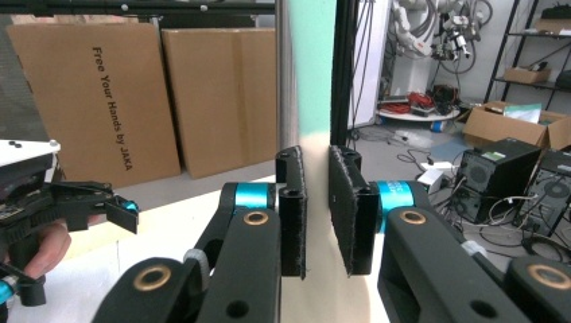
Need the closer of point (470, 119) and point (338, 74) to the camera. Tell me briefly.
Closer: point (338, 74)
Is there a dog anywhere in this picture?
No, there is no dog in the picture.
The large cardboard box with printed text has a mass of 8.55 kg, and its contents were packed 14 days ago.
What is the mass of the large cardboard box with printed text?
Its mass is 8.55 kg.
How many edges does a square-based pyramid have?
Eight edges
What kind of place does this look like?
It looks like a cluttered robotics lab or workshop with equipment and cables on the floor.
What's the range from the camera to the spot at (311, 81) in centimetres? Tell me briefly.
That's 9 centimeters.
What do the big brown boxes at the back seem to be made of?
They seem to be made of cardboard.
